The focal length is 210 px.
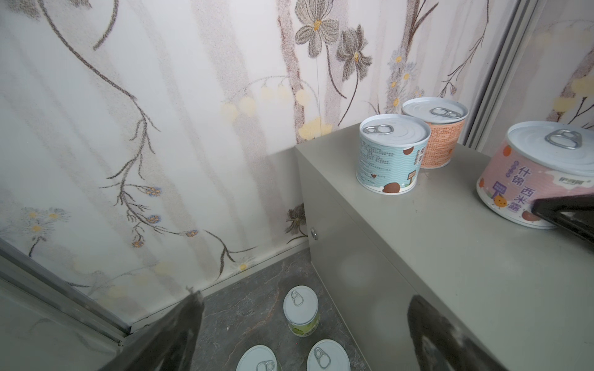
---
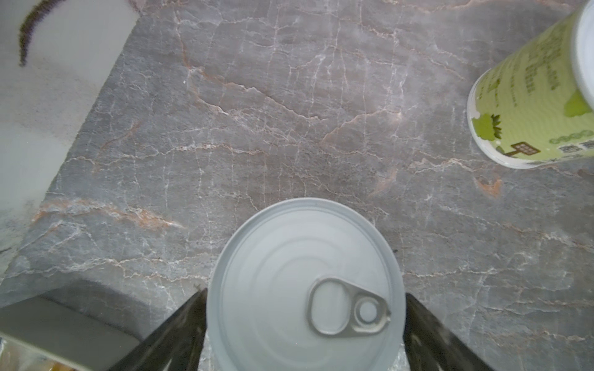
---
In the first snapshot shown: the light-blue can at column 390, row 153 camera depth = 214 millimetres.
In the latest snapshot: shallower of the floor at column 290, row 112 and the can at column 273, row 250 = The can.
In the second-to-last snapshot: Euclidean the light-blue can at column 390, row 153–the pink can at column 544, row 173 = 115 millimetres.
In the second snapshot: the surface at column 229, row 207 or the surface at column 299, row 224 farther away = The surface at column 229, row 207.
